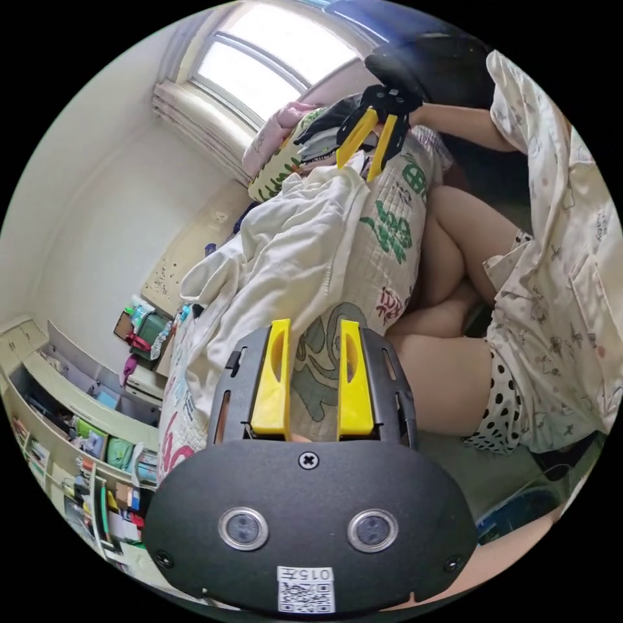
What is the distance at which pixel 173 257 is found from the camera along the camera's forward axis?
2906 mm

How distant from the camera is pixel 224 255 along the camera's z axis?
0.49 m

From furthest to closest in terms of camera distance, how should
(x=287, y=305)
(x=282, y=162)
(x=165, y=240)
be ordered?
(x=165, y=240) → (x=282, y=162) → (x=287, y=305)

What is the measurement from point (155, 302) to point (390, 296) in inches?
162.73

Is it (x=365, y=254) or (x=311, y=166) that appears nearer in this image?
(x=365, y=254)

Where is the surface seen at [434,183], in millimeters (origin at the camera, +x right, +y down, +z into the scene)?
(617, -694, 655)

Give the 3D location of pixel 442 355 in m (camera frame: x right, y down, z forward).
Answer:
(0.334, 0.096, 0.399)

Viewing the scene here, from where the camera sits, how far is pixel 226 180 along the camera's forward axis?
10.257 feet

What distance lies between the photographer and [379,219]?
0.46m

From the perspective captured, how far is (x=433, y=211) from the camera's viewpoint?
2.122 feet

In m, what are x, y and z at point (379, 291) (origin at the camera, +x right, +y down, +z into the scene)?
(0.161, -0.069, 0.432)

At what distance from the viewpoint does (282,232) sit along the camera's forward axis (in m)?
0.41

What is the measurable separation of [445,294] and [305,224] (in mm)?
711

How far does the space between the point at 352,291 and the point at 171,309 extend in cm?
392.5

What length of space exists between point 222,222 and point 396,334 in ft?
13.48

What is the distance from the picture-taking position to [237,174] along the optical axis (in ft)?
9.66

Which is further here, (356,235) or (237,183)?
(237,183)

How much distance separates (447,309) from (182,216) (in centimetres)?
445.8

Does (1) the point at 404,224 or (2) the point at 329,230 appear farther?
(1) the point at 404,224

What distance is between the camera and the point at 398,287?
0.47 m

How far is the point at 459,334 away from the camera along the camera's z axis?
59.6 cm

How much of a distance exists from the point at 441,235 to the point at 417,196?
214mm

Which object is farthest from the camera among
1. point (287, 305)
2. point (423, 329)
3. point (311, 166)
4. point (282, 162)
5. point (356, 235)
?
point (282, 162)
